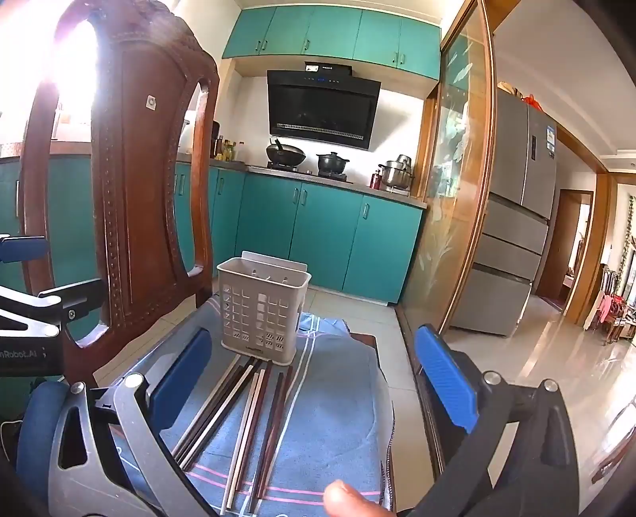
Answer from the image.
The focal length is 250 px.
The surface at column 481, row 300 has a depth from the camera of 1521 mm.
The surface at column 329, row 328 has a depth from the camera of 509 mm.
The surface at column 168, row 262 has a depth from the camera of 416 mm.
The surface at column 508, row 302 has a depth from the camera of 1494 mm.
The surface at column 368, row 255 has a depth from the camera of 1753 mm.
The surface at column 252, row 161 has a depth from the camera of 2106 mm.
